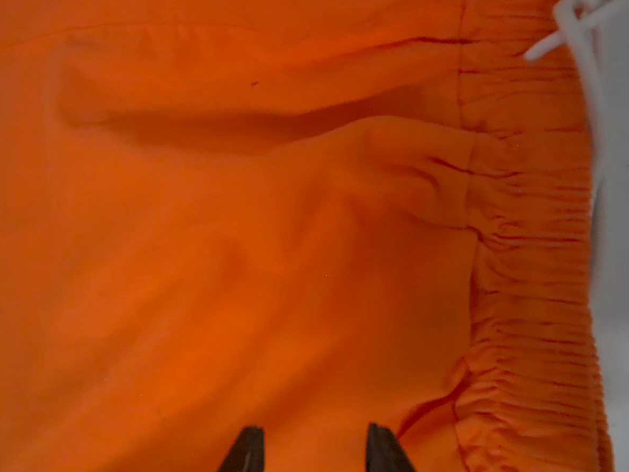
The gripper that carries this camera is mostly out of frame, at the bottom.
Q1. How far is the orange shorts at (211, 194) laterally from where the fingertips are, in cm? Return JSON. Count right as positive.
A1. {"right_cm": -4.5}

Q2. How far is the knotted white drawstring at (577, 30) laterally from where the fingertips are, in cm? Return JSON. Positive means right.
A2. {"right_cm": 9.9}

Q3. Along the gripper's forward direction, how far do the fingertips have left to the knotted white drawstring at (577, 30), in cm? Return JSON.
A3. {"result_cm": 8.9}

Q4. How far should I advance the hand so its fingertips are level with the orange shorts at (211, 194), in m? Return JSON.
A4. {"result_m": 0.095}

